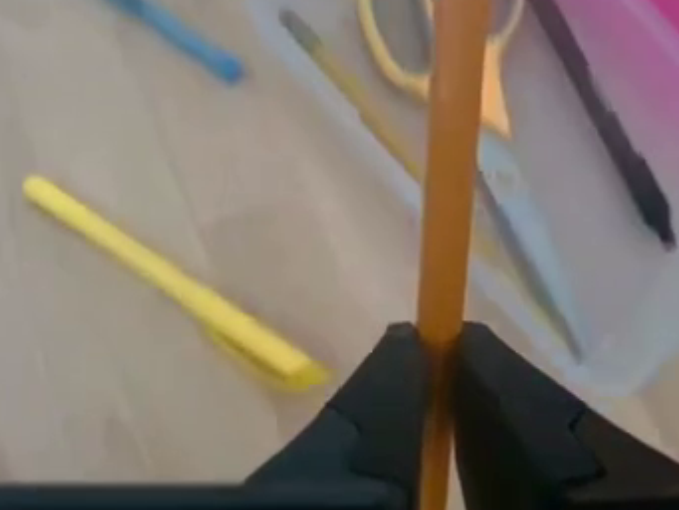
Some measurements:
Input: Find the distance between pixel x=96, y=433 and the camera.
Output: Looks like 9.3 inches.
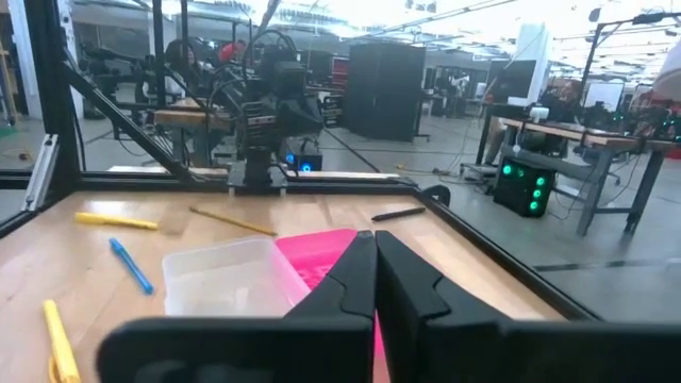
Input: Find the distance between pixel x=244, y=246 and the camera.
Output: Looks like 17.6 inches.
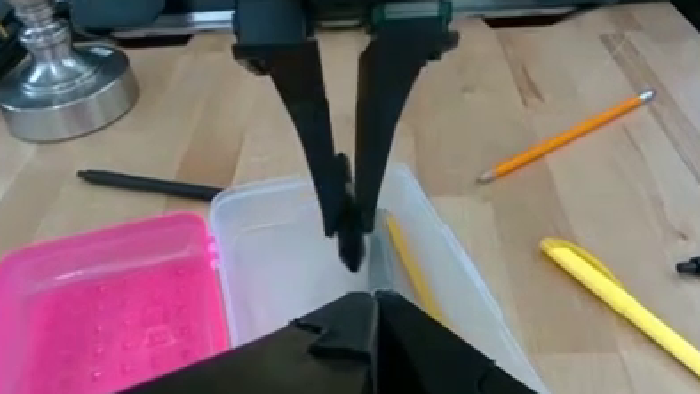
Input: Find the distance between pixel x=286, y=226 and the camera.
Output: Looks like 15.1 inches.
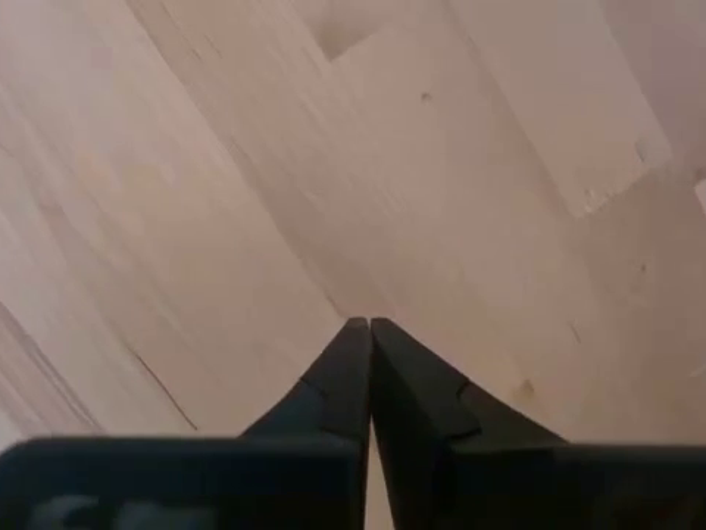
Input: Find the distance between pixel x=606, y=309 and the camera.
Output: Looks like 7.5 inches.
